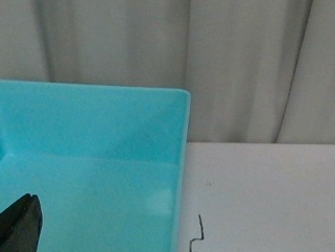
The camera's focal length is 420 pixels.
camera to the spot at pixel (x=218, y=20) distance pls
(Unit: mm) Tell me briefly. It's 450 mm away.
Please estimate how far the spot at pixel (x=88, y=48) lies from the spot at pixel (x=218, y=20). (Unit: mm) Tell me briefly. 151 mm or so.
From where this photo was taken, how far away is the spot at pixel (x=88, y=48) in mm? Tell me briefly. Estimated at 475 mm.
